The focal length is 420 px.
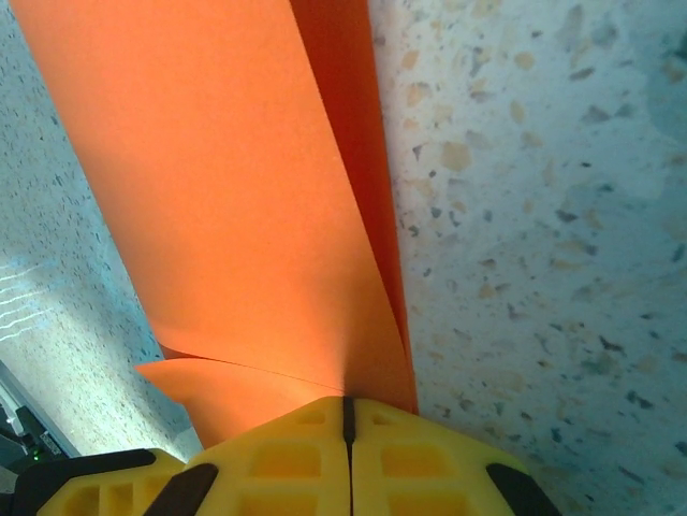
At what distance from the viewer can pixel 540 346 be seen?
0.06 m

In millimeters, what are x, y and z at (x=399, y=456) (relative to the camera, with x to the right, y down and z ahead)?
(9, 32, 70)

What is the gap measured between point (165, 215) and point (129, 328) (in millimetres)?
81

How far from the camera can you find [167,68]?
87 mm

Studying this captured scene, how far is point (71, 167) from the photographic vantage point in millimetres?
149

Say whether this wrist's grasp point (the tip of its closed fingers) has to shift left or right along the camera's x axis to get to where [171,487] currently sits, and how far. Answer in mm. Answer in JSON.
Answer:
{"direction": "left", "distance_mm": 25}

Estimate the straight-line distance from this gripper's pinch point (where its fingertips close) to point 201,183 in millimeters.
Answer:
63

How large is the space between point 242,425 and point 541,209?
0.11m

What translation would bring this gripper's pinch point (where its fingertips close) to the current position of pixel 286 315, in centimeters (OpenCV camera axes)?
(-1.5, -2.3, 0.1)

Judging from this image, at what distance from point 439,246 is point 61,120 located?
0.13 metres

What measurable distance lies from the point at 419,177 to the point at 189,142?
5.5 cm

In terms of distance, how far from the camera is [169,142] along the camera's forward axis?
0.10m

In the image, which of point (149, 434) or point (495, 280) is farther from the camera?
point (149, 434)

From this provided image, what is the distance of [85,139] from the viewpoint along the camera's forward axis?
12.5 centimetres

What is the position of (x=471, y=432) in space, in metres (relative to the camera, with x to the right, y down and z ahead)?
(0.023, 0.030, 0.075)

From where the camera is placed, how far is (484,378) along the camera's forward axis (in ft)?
0.23

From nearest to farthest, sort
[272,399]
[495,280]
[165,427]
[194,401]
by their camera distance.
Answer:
[495,280] < [272,399] < [194,401] < [165,427]

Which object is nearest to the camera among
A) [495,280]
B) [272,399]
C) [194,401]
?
[495,280]

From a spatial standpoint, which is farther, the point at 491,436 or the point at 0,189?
the point at 0,189

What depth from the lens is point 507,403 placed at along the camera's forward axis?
0.07m

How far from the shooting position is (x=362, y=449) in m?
0.07

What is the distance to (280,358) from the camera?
10.2cm

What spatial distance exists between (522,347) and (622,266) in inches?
0.74

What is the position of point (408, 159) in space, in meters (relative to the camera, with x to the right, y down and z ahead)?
(0.010, -0.016, 0.064)

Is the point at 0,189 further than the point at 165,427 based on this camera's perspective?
Yes

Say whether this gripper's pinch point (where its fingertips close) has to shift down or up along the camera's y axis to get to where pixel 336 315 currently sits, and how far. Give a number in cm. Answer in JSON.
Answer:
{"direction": "up", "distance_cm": 2.4}
